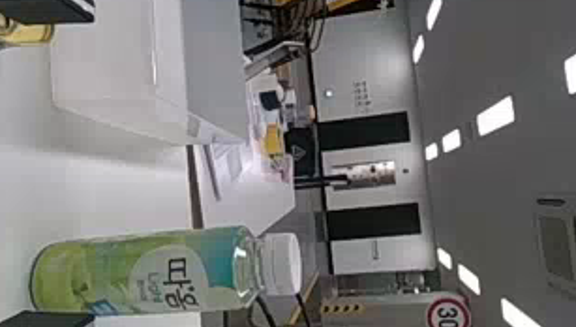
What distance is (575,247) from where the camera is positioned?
3.243 meters

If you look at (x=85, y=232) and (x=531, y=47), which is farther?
(x=531, y=47)

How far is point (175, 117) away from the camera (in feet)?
1.204

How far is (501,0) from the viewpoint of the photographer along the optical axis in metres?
4.251

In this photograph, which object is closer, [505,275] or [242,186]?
[242,186]

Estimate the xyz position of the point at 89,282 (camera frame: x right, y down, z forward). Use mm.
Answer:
(-128, 77, 262)

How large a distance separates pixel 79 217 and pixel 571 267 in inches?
156.35

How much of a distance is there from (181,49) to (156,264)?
0.401 m

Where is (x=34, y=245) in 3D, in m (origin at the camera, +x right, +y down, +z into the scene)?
(-0.175, 0.057, 0.280)

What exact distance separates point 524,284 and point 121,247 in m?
4.889

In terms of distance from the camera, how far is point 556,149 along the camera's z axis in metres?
3.410

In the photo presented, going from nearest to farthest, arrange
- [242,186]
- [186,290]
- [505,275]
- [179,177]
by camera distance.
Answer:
[186,290] < [179,177] < [242,186] < [505,275]

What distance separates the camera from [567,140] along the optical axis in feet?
10.596

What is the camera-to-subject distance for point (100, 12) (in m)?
0.315

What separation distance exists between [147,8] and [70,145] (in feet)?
0.418

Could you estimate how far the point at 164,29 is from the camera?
1.756ft

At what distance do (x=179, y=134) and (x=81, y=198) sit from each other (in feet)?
0.467

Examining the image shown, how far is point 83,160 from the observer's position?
345mm

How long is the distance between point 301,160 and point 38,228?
1685mm

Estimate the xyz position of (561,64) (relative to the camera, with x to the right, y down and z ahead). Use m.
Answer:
(2.204, -0.794, 3.250)

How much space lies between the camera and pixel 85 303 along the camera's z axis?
0.263 metres

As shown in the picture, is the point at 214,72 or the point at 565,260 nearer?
the point at 214,72

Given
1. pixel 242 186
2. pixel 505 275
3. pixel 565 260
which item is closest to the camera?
pixel 242 186
